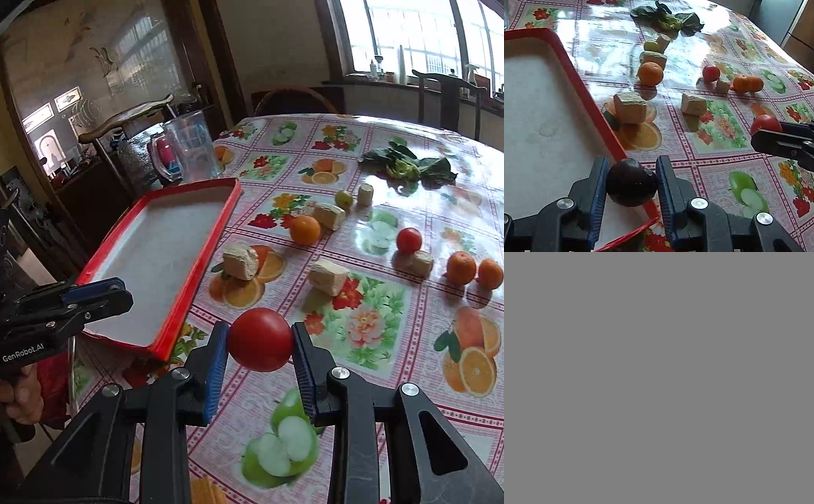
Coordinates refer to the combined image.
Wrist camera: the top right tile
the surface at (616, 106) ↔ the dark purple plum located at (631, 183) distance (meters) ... 0.137
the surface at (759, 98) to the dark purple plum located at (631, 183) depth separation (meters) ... 0.292
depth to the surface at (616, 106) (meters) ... 0.231
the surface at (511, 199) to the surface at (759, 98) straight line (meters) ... 0.424
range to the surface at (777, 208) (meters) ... 0.233
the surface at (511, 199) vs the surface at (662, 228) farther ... surface at (662, 228)
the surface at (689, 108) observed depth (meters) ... 0.277
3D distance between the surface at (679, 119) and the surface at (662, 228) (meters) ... 0.142
